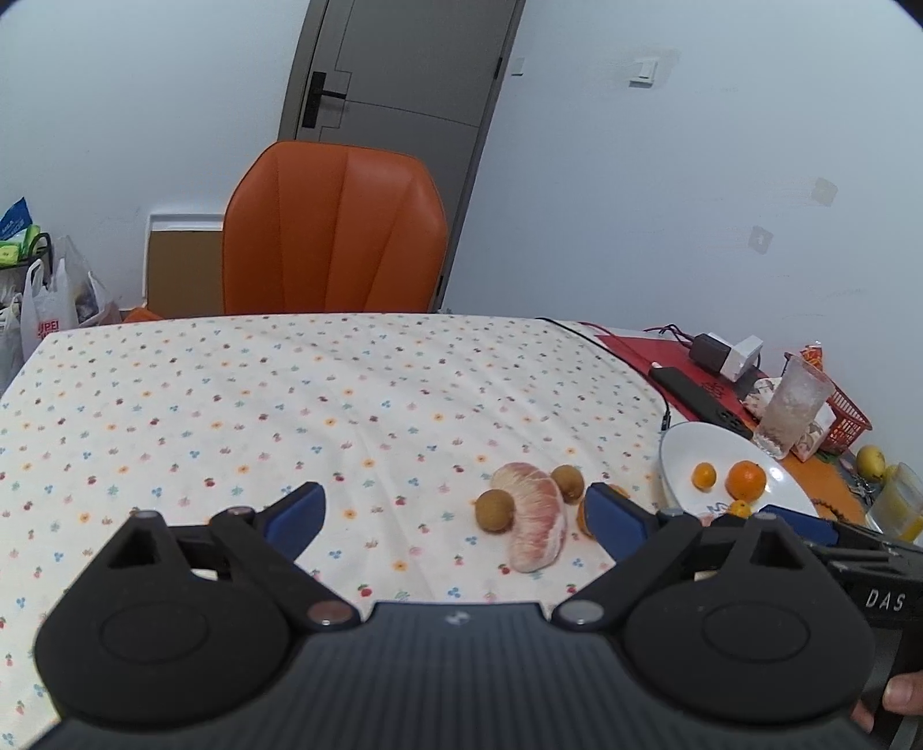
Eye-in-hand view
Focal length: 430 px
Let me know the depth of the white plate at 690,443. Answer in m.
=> about 0.371 meters
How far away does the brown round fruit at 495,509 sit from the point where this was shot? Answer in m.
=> about 0.265 meters
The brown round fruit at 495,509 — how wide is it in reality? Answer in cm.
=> about 2.5 centimeters
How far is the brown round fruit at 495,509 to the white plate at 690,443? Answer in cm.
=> about 23.0 centimeters
